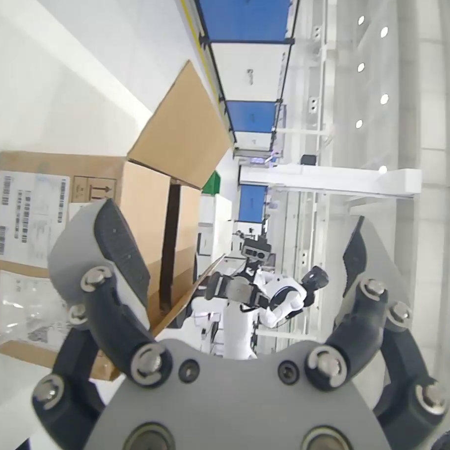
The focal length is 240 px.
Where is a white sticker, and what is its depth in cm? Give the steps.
Position in the image: (30, 208)
Endpoints: (26, 264), (34, 173)
Size in the image = sqrt((34 - 26)**2 + (264 - 173)**2) = 91 px
Real size ~ 10.0 cm
Distance = focal length * real size / size in the image = 240 * 10.0 / 91 = 26.4 cm
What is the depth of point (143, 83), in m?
1.688
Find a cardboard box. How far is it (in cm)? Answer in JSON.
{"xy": [155, 186], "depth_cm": 30.7}
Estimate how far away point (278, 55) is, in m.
2.841
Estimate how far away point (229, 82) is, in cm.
347.2
